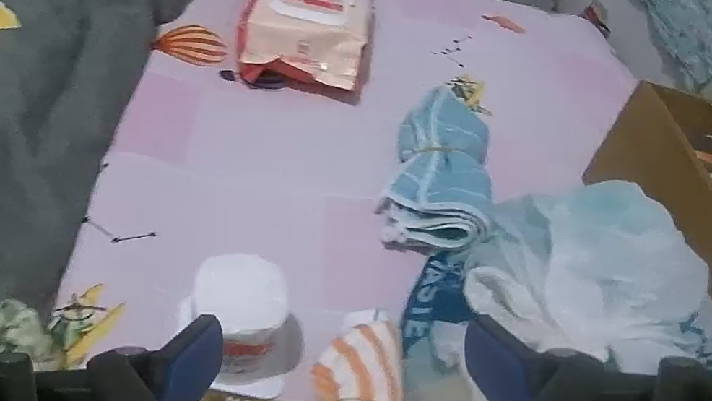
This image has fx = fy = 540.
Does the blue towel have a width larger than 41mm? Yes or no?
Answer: yes
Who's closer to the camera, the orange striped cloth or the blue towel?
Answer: the orange striped cloth
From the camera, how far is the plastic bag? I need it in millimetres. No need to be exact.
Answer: 254mm
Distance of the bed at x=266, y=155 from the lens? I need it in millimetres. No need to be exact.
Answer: 392mm
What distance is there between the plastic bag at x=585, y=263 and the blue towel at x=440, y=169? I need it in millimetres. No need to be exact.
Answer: 143mm
